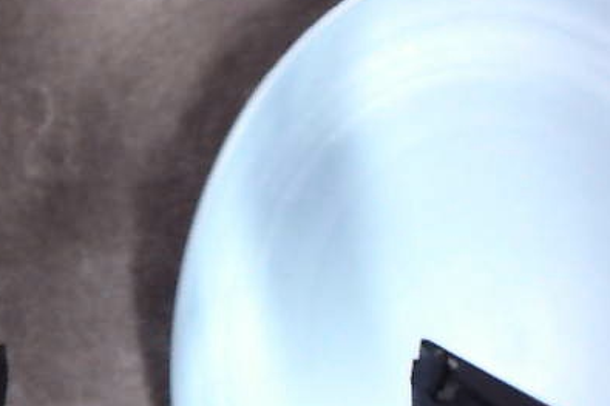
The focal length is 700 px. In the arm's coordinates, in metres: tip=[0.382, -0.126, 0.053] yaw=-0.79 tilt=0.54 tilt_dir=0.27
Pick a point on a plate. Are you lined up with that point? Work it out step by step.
Plate: at (448, 255)
Spot straight below the gripper: (169, 353)
Gap right in the picture ≈ 0.078 m
Gap up in the picture ≈ 0.024 m
Picture right, in the arm's axes = (cos(yaw), sin(yaw)) = (cos(-0.79), sin(-0.79)) = (0.704, -0.710)
Picture up, in the arm's axes = (-sin(yaw), cos(yaw)) = (0.710, 0.704)
Move = gap right · picture right + gap up · picture up = 0.078 · (0.704, -0.710) + 0.024 · (0.710, 0.704) = (0.072, -0.038) m
New position = tip + move = (0.382, -0.126) + (0.072, -0.038) = (0.454, -0.164) m
Distance to move = √(0.072² + (-0.038)²) = 0.081 m
Lined up (within 0.02 m)? 0.081 ≥ 0.02, so no
